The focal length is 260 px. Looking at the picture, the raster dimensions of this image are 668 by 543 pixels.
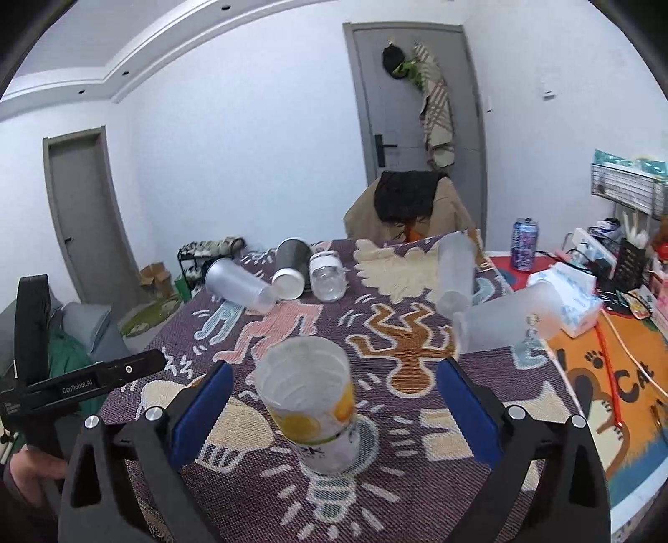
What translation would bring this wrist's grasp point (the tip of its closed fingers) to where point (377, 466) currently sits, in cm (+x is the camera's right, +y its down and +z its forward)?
(4.0, 13.6, 6.9)

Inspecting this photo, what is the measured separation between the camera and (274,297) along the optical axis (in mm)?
482

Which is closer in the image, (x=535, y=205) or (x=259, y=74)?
(x=535, y=205)

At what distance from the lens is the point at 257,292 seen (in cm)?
44.7

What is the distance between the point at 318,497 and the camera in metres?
0.176

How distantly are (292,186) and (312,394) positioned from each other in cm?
186.5

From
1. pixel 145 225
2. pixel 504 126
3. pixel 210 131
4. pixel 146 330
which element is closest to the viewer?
pixel 504 126

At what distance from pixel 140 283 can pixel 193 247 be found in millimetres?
1038

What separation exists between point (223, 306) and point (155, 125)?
2371mm

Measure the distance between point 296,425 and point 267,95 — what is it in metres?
2.056

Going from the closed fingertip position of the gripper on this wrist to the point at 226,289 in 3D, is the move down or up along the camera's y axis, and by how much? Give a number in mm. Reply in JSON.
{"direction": "up", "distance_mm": 30}

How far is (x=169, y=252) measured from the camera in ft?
7.335

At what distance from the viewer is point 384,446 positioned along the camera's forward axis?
0.218m

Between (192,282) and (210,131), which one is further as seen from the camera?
(192,282)

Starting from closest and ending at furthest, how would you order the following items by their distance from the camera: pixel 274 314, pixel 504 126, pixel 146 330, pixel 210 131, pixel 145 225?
pixel 274 314, pixel 504 126, pixel 210 131, pixel 146 330, pixel 145 225

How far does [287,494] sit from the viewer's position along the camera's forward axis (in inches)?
7.08

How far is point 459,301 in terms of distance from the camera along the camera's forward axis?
1.161 ft

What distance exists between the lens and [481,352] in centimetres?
30.1

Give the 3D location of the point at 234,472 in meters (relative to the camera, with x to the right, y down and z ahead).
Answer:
(-0.104, 0.194, 0.200)

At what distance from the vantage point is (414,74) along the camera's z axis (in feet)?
3.947

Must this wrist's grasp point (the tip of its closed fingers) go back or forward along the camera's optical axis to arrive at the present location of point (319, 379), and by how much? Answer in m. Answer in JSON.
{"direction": "forward", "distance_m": 0.021}

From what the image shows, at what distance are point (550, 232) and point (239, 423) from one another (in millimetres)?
1371

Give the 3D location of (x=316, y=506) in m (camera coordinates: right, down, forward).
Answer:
(-0.016, 0.199, 0.167)

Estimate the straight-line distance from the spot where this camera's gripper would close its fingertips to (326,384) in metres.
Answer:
0.029

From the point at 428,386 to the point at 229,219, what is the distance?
2086 mm

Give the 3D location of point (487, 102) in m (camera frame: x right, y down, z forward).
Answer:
(1.038, -1.245, 1.162)

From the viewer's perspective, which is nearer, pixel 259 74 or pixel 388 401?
pixel 388 401
